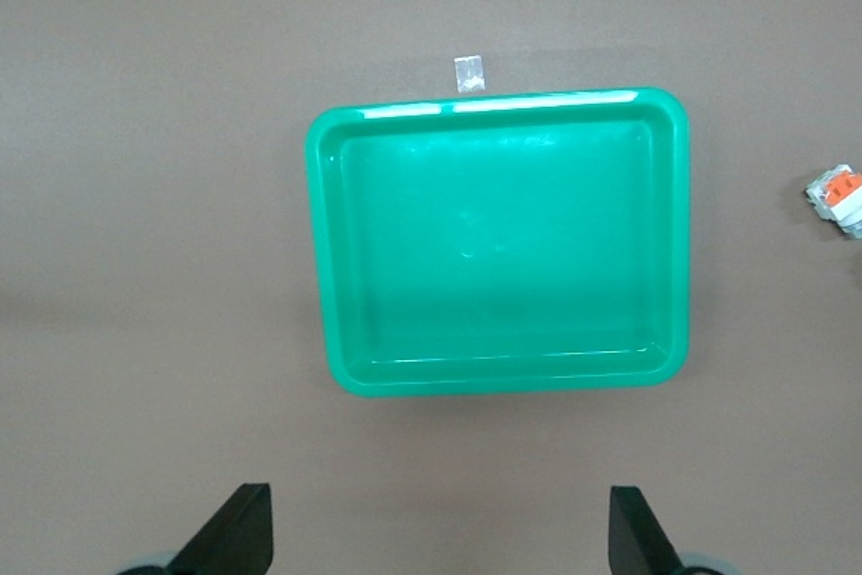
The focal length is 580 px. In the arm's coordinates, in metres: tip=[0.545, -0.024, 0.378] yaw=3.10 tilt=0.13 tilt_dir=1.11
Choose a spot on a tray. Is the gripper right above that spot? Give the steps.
Tray: at (498, 237)
Going straight down, the gripper lands at: (489, 264)
Gap right in the picture ≈ 0.009 m
Gap up in the picture ≈ 0.024 m
Picture right, in the arm's axes = (cos(yaw), sin(yaw)) = (cos(3.10), sin(3.10)) = (-0.999, 0.042)
Picture up, in the arm's axes = (-sin(yaw), cos(yaw)) = (-0.042, -0.999)
Move = gap right · picture right + gap up · picture up = 0.009 · (-0.999, 0.042) + 0.024 · (-0.042, -0.999) = (-0.010, -0.024) m
New position = tip + move = (0.545, -0.024) + (-0.010, -0.024) = (0.535, -0.048) m
Distance to move = √((-0.010)² + (-0.024)²) = 0.026 m
Lined up (within 0.02 m)? 0.026 ≥ 0.02, so no
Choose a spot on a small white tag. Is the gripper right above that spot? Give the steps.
Small white tag: at (470, 71)
Going straight down, the gripper lands at: (489, 264)
Gap right in the picture ≈ -0.013 m
Gap up in the picture ≈ 0.173 m
Picture right, in the arm's axes = (cos(yaw), sin(yaw)) = (cos(3.10), sin(3.10)) = (-0.999, 0.042)
Picture up, in the arm's axes = (-sin(yaw), cos(yaw)) = (-0.042, -0.999)
Move = gap right · picture right + gap up · picture up = -0.013 · (-0.999, 0.042) + 0.173 · (-0.042, -0.999) = (0.006, -0.173) m
New position = tip + move = (0.545, -0.024) + (0.006, -0.173) = (0.551, -0.197) m
Distance to move = √(0.006² + (-0.173)²) = 0.173 m
Lined up (within 0.02 m)? 0.173 ≥ 0.02, so no
